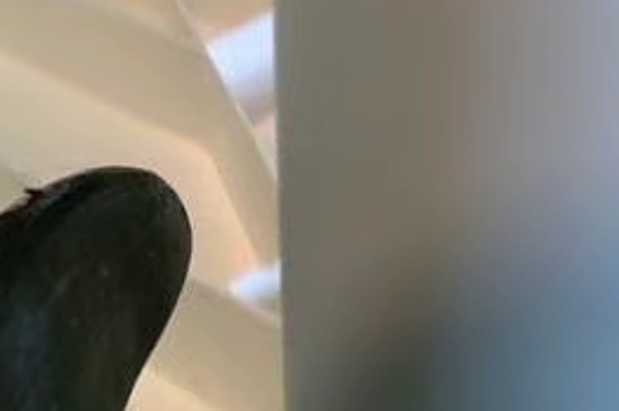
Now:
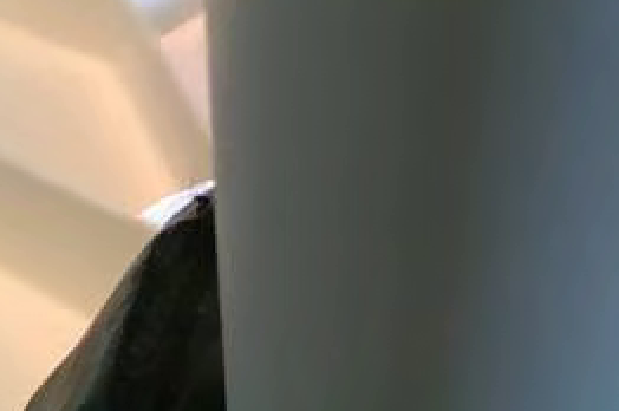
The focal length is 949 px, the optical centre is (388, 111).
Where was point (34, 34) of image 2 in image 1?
[142, 117]
